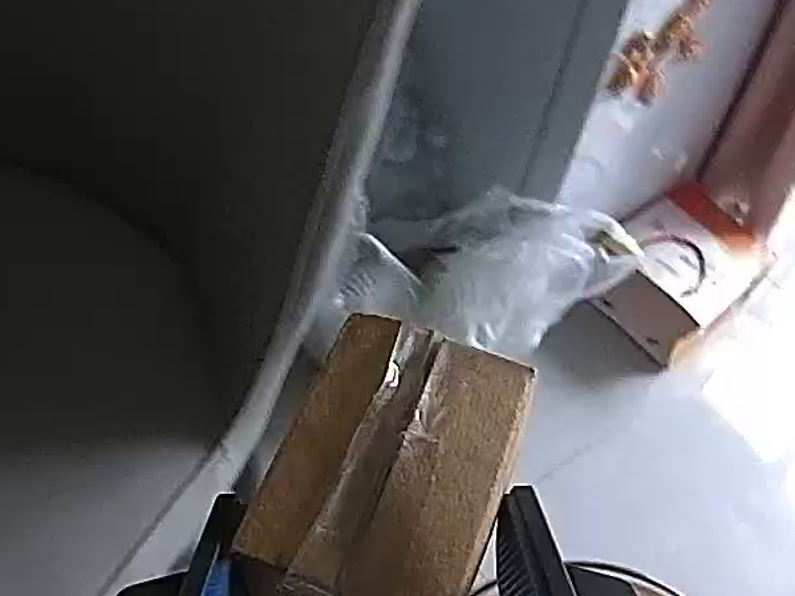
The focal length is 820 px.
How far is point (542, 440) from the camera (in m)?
1.041
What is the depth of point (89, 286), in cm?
53.9
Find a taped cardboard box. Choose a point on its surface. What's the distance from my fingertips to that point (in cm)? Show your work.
Where the fingertips would meet: pixel (366, 522), depth ≈ 13.1 cm
Taped cardboard box: pixel (366, 527), depth ≈ 11.2 cm
Forward = object depth - fingertip depth = 11.2 - 13.1 = -1.9 cm
Right of the fingertips ≈ 0.0 cm
Down from the fingertips ≈ -0.4 cm
Straight-line distance = sqrt(forward^2 + right^2 + down^2) = sqrt((-1.9)^2 + 0.0^2 + (-0.4)^2) = 1.9 cm
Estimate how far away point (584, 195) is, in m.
1.052
